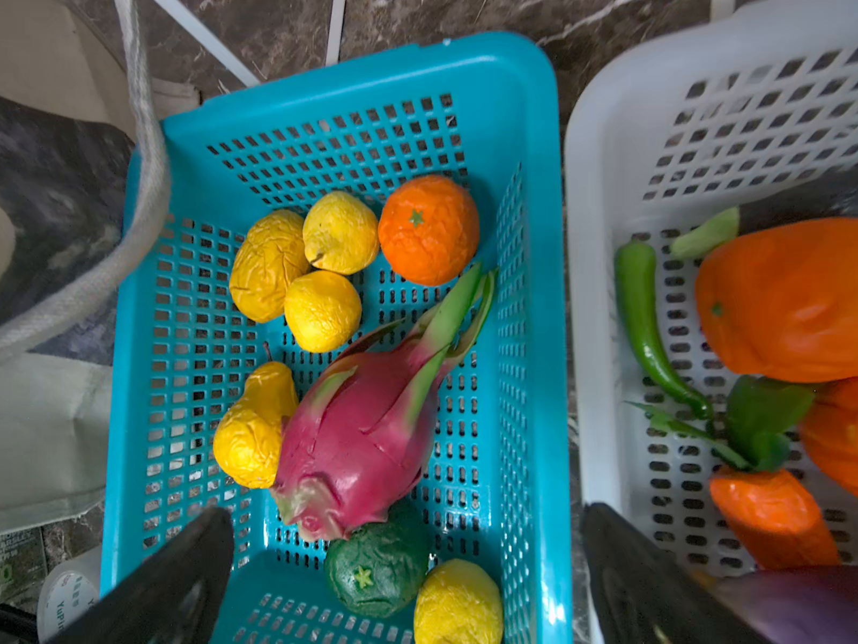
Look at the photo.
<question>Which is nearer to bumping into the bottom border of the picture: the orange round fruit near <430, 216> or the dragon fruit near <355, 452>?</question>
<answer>the dragon fruit</answer>
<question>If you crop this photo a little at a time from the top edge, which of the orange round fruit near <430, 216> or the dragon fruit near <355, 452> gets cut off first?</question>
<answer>the orange round fruit</answer>
